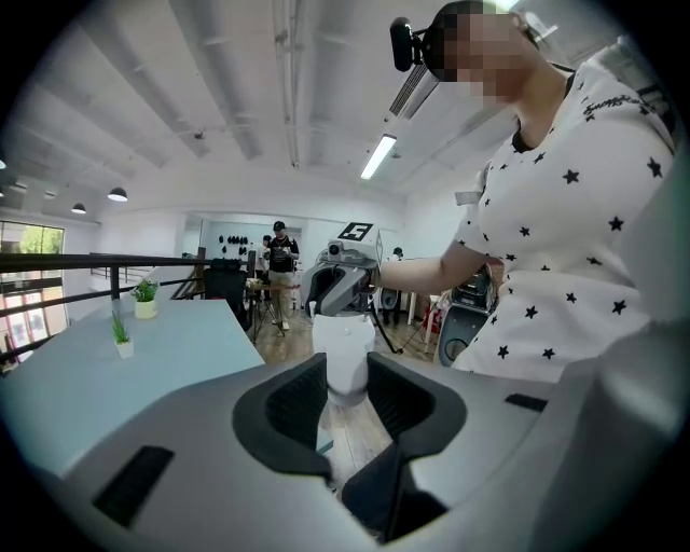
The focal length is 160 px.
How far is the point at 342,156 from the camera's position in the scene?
10.465 ft

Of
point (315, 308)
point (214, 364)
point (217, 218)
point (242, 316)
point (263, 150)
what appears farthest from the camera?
point (217, 218)

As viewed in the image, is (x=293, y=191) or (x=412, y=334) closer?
(x=412, y=334)

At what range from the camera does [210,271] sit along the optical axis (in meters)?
1.579

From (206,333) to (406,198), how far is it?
190.71 inches

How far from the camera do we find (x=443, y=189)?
2818 millimetres

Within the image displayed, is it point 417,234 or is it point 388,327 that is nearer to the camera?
point 388,327

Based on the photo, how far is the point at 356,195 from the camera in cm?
391.4

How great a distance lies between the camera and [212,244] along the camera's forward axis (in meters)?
4.636

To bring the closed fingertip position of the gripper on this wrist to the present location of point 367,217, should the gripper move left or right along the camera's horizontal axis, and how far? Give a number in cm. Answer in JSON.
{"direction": "right", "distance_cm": 55.5}

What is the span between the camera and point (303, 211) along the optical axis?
3653mm

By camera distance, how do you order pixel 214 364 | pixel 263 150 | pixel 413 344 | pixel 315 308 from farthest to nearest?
pixel 263 150 > pixel 413 344 > pixel 214 364 > pixel 315 308

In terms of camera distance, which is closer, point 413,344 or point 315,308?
point 315,308

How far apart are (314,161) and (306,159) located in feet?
0.825

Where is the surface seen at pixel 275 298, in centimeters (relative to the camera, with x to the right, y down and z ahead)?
(-116.5, 36.8, 260.6)

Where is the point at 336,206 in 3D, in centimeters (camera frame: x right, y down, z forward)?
(-19.7, -171.8, 382.7)

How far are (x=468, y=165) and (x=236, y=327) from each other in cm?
380.6

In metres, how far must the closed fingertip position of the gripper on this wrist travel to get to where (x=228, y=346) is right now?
0.567

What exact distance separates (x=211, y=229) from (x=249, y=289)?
4801 mm

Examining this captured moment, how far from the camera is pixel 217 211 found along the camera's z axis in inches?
126.39

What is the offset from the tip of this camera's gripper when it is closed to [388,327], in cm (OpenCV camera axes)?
(87.0, 97.4, 303.1)

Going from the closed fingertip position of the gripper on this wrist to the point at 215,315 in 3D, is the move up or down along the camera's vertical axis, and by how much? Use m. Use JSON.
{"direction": "down", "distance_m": 0.152}

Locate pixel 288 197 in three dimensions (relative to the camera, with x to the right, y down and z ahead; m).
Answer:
(-1.346, -1.871, 3.559)

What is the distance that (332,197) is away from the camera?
12.457ft

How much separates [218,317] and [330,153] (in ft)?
12.525

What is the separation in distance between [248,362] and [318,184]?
416.7 centimetres

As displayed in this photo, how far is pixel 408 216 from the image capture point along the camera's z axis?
158.41 inches
